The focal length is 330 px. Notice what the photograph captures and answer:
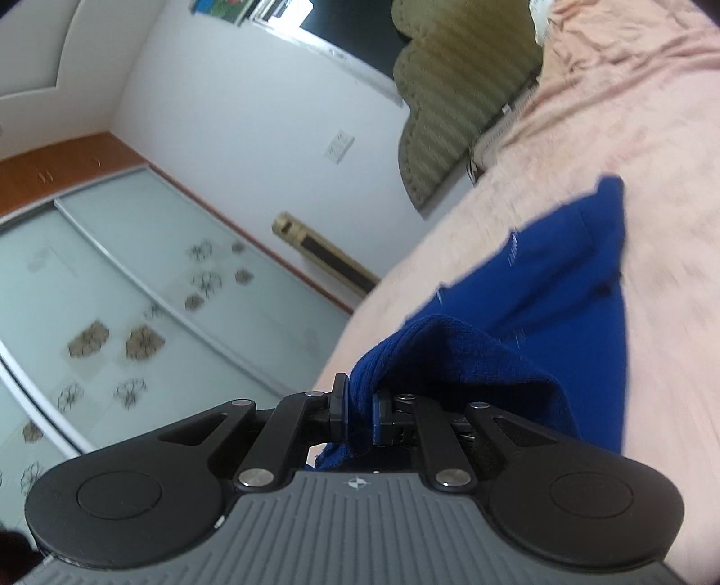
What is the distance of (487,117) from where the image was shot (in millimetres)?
1339

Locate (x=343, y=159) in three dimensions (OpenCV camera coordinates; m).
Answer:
(-0.070, -0.743, 1.642)

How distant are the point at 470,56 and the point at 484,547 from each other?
1.744m

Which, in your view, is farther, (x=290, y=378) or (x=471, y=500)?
(x=290, y=378)

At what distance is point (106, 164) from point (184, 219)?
2.363ft

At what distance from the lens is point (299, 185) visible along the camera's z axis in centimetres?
175.8

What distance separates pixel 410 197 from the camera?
1.638 m

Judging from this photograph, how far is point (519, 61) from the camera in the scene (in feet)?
3.788

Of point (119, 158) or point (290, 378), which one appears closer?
point (290, 378)

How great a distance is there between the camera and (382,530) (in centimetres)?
4.4

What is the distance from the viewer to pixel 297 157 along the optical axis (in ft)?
5.524

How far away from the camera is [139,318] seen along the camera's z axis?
1167mm

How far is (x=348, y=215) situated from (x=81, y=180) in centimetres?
159.8

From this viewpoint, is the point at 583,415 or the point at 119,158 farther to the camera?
the point at 119,158

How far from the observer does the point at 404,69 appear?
131.1cm

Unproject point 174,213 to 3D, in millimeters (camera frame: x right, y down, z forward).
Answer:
(-1048, -510, 1686)

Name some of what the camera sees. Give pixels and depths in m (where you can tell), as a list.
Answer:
- blue sweater (563, 288): 0.270 m
- bedcover (666, 135)
- wall socket (340, 145): 1.609 m

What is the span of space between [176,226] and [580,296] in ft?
6.144
